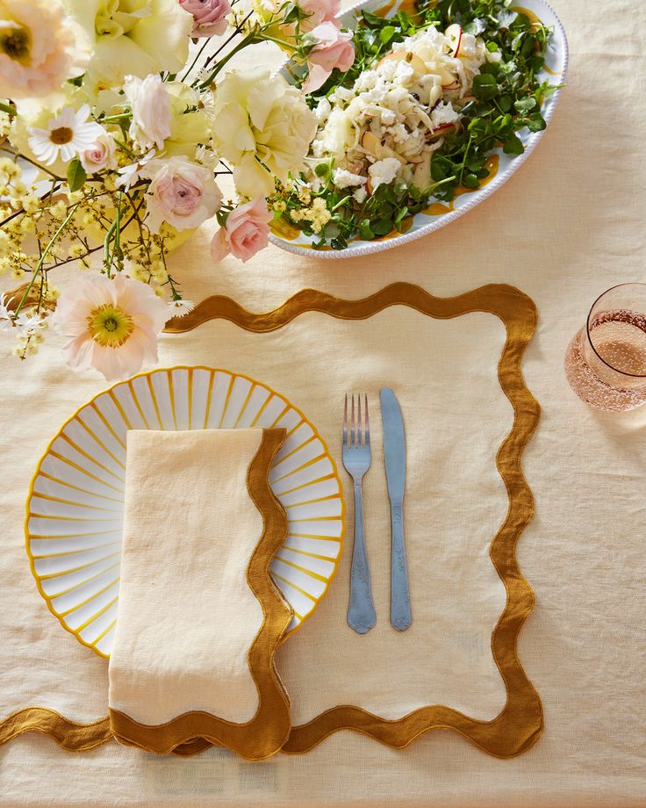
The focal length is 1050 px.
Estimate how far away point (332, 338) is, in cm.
101.0
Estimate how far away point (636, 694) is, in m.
0.883
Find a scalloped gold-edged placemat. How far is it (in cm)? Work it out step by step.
Location: (504, 546)
Edges: (398, 283), (490, 753)
Apparent size = sqrt((490 - 398)^2 + (753 - 283)^2) = 479 px
Physical size: about 43.0 cm
Distance from the camera = focal length * physical size / apparent size = 1050 * 43.0 / 479 = 94.3 cm
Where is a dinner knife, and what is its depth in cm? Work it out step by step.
Location: (397, 505)
Edges: (388, 387), (402, 630)
Apparent size = sqrt((402 - 388)^2 + (630 - 387)^2) = 243 px
Physical size: about 21.9 cm
Distance from the camera = focal length * physical size / apparent size = 1050 * 21.9 / 243 = 94.6 cm
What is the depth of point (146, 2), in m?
0.748
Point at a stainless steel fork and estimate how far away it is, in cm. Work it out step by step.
Location: (359, 549)
Edges: (354, 396), (362, 633)
Apparent size = sqrt((362 - 354)^2 + (633 - 396)^2) = 237 px
Physical size: about 21.0 cm
Distance from the camera = focal length * physical size / apparent size = 1050 * 21.0 / 237 = 93.0 cm
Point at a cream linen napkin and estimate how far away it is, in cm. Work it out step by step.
Location: (198, 593)
Edges: (198, 735), (201, 432)
Apparent size = sqrt((201 - 198)^2 + (735 - 432)^2) = 303 px
Physical size: about 25.6 cm
Distance from the camera = focal length * physical size / apparent size = 1050 * 25.6 / 303 = 88.7 cm
